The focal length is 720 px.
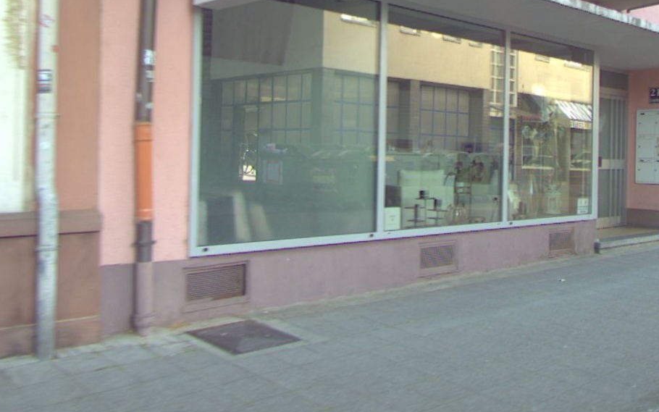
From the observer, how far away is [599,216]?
943 centimetres

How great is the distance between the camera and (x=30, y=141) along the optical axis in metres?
4.41

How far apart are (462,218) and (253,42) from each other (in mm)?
4060

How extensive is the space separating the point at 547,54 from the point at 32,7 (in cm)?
735

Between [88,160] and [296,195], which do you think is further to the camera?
[296,195]

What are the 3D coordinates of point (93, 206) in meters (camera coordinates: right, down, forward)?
(-1.56, 0.00, 4.68)

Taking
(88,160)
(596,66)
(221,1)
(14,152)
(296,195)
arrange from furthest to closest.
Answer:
(596,66), (296,195), (221,1), (88,160), (14,152)

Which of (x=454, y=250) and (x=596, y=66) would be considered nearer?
(x=454, y=250)

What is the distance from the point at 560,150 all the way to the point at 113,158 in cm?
606

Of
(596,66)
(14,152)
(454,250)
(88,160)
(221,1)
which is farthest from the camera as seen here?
(596,66)

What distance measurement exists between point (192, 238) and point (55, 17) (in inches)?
70.3

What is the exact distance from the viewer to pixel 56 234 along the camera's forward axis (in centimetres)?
444

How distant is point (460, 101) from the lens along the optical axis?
40.0 ft

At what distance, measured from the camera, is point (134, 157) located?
4903 millimetres

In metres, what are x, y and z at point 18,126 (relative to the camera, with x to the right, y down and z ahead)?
(-1.92, -0.47, 4.31)

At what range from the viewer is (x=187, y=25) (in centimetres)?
510

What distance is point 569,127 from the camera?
360 inches

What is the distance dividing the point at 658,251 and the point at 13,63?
820 cm

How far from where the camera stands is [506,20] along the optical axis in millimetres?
7824

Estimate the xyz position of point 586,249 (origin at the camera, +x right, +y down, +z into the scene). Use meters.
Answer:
(3.19, 0.51, 9.24)

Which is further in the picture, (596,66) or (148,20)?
(596,66)

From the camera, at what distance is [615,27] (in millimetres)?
8353

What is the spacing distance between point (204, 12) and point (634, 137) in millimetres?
8694
